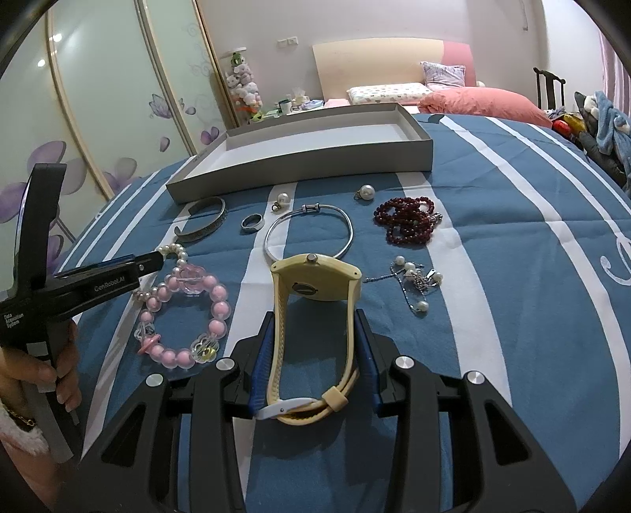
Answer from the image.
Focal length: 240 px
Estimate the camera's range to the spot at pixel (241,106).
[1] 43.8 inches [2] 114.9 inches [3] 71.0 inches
3
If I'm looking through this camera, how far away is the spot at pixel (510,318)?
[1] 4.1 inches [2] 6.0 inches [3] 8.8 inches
1
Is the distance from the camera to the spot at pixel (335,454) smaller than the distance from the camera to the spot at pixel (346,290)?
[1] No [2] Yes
2
